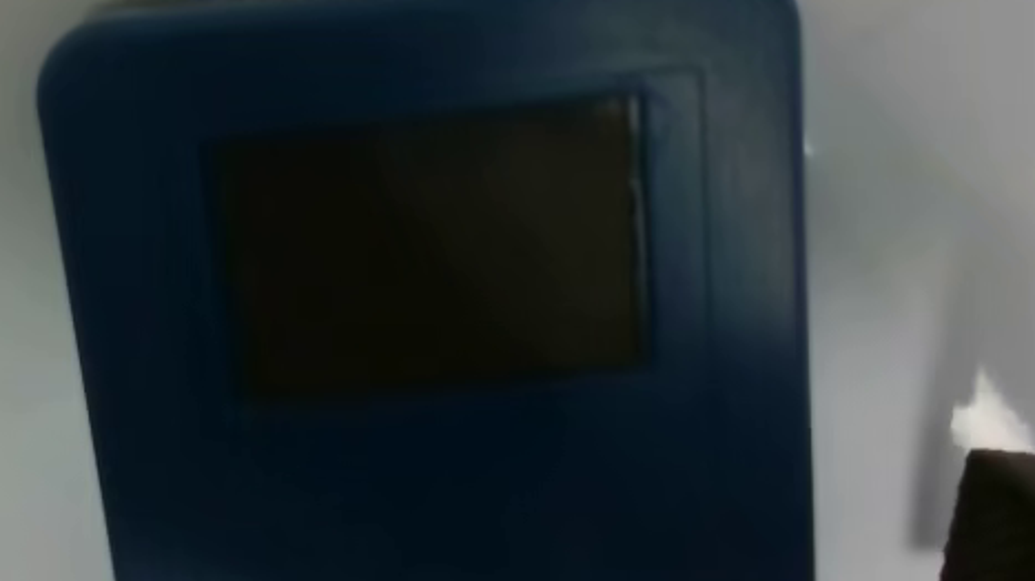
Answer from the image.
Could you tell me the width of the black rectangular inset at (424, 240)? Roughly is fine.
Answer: About 20mm.
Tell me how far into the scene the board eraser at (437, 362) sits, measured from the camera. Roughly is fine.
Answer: About 97mm.
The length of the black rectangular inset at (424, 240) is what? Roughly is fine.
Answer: About 30mm.
